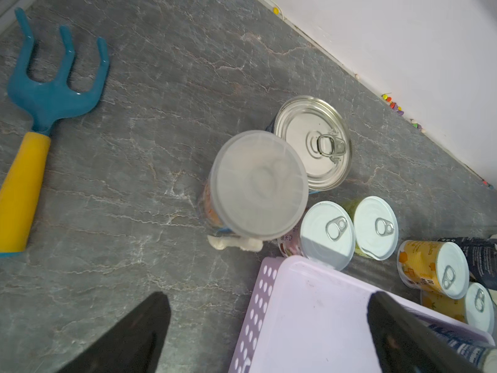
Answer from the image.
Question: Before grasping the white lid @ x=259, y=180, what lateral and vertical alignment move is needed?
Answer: left by 0.4 cm; up by 3.1 cm

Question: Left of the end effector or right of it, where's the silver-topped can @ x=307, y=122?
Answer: right

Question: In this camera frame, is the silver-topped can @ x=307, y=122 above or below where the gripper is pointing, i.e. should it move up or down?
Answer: up

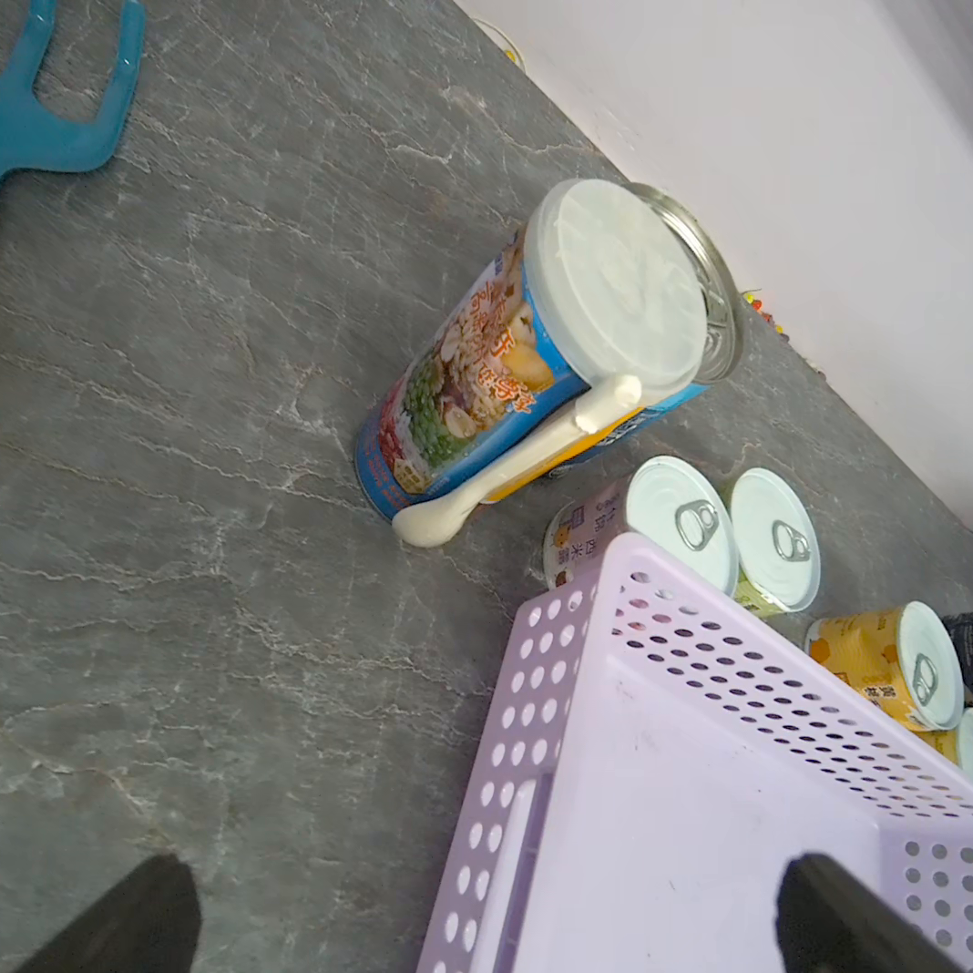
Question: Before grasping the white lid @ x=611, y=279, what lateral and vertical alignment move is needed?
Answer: right by 3.8 cm; up by 7.1 cm

